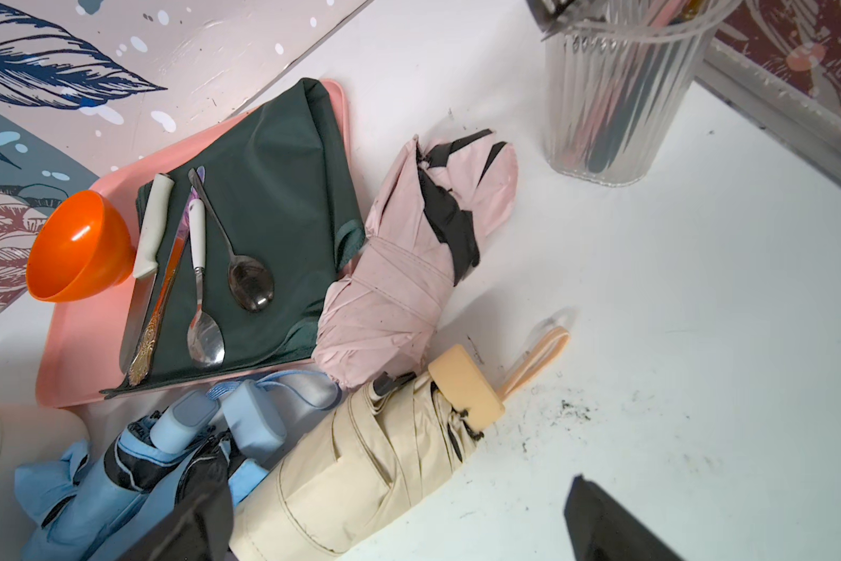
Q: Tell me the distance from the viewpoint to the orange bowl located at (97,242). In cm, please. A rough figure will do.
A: 34
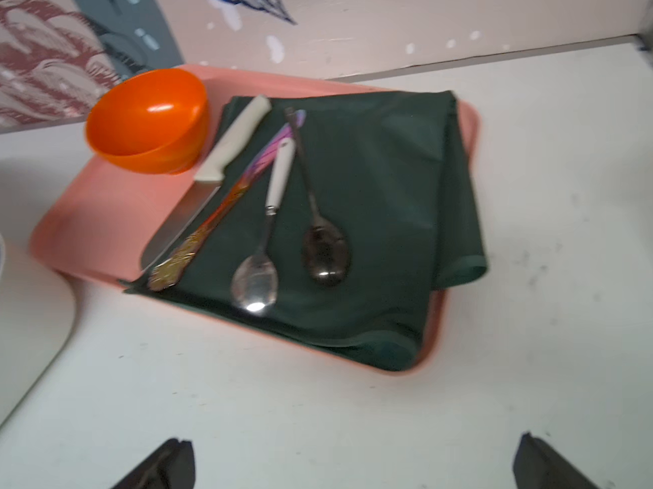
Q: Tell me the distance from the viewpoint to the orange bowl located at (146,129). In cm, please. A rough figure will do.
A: 34
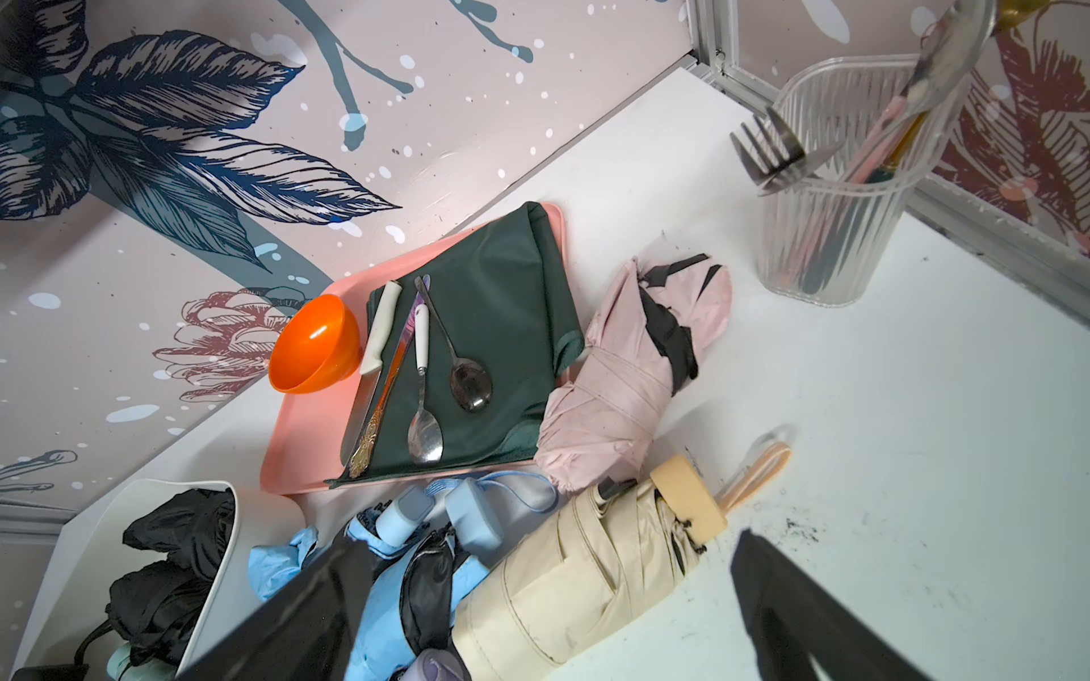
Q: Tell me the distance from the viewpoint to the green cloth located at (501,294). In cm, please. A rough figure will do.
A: 39
